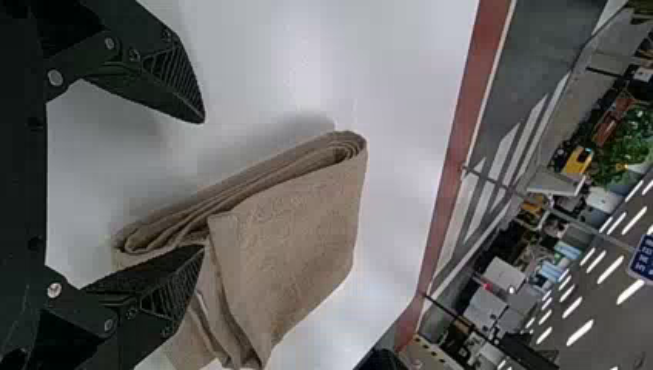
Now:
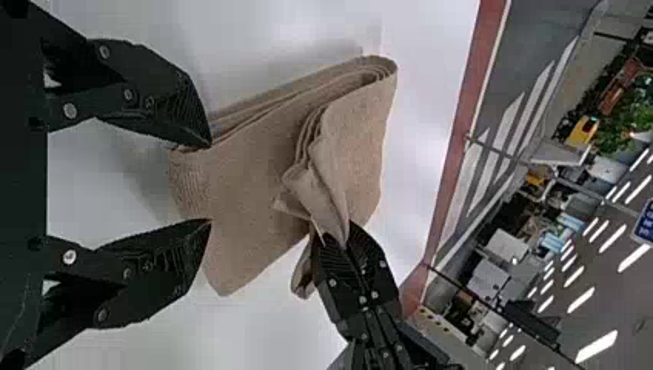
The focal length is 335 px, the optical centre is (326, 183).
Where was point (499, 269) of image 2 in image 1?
[496, 297]
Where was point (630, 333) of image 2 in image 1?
[631, 369]
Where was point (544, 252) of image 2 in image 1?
[542, 280]
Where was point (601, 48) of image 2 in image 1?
[593, 83]
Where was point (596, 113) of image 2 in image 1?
[590, 144]
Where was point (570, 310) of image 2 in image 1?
[569, 343]
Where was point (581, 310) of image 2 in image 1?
[580, 343]
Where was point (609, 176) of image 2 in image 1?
[604, 206]
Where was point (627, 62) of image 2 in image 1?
[619, 96]
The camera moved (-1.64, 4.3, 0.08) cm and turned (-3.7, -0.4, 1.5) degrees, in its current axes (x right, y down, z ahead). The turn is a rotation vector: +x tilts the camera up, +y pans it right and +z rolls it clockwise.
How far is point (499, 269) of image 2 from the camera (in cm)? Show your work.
In image 1: (496, 297)
Lens distortion: small
Without the rotation = (496, 297) rotated by (3.7, 0.4, -1.5) degrees = (498, 269)
Disparity in x = 498 - 499 = -1 px, too small to triangulate
Estimated depth ≈ 801.9 cm
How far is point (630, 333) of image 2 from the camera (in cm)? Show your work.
In image 1: (631, 369)
Lens distortion: small
Without the rotation = (631, 369) rotated by (3.7, 0.4, -1.5) degrees = (630, 335)
Disparity in y = 335 - 333 = 2 px, too small to triangulate
Estimated depth ≈ 467.4 cm
